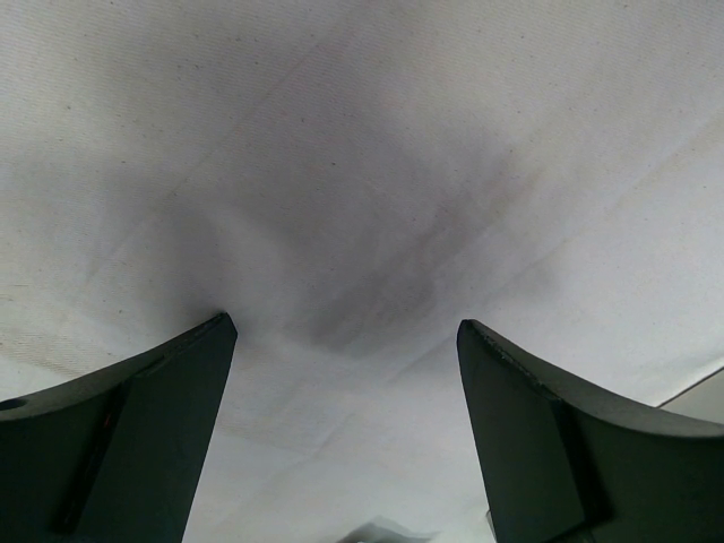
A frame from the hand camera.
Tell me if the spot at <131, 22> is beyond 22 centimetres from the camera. no
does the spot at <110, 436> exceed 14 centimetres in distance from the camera no
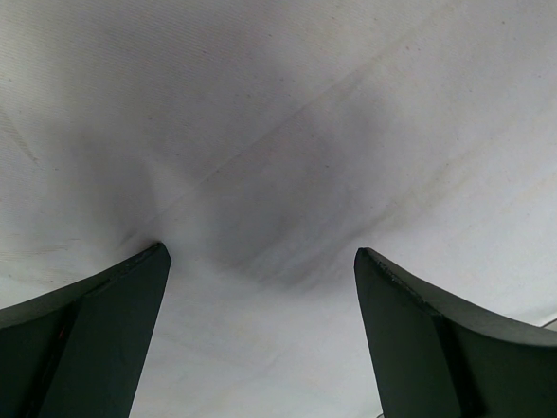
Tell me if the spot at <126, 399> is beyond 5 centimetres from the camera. yes
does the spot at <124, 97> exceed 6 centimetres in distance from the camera yes
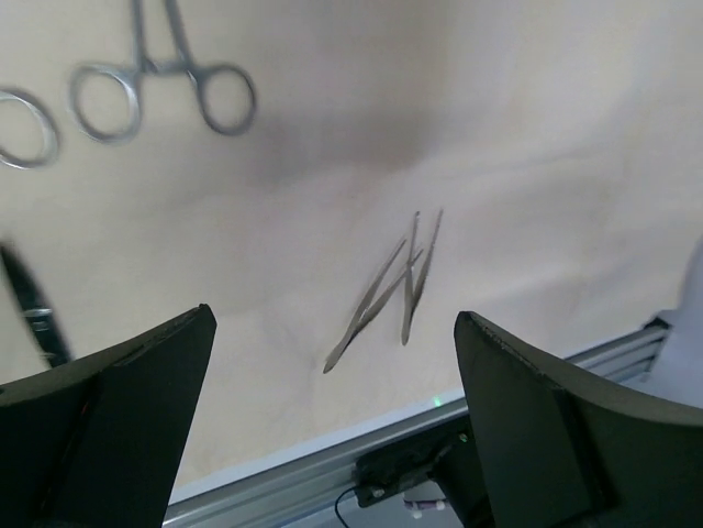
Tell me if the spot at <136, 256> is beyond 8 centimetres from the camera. yes
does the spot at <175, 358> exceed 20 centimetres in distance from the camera no
